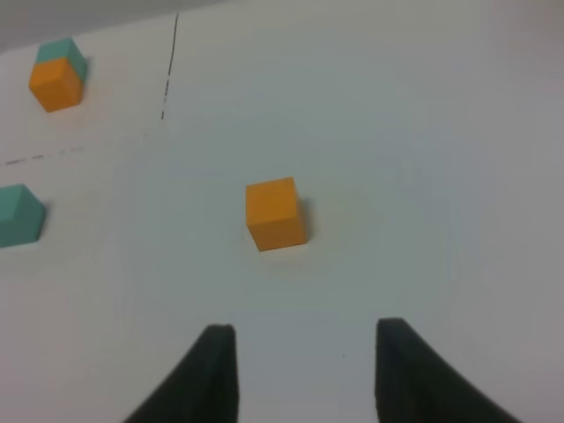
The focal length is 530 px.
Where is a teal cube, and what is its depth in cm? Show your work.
Location: (18, 214)
Edge pixels: (23, 184), (23, 243)
Apparent size = 243 - 184 = 59 px
Actual size ≈ 5.5 cm
Depth = focal length * actual size / apparent size = 530 * 5.5 / 59 = 49.4 cm
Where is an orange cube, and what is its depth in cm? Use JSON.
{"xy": [275, 214], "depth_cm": 40.9}
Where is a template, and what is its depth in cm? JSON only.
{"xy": [58, 74], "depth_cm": 59.8}
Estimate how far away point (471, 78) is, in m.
0.501
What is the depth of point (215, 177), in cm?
50.2
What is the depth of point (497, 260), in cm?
38.6
